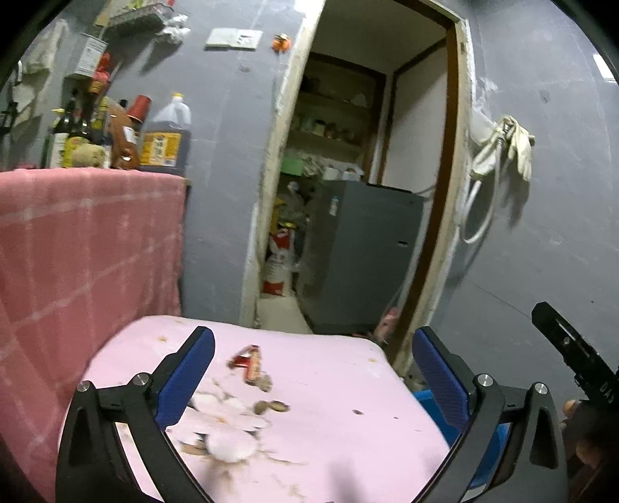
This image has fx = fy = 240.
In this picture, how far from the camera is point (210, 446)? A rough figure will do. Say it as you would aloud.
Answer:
Sixteen centimetres
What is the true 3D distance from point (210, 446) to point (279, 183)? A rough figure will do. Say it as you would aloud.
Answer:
One hundred sixty-seven centimetres
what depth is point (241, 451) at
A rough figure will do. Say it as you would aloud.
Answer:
Seventeen centimetres
